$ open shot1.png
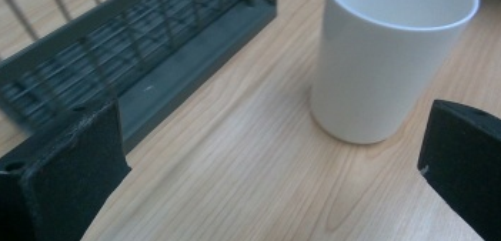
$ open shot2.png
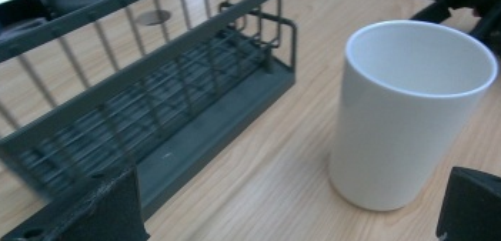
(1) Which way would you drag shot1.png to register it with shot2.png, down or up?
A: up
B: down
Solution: B
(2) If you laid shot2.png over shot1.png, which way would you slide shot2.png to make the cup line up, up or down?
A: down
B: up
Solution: B
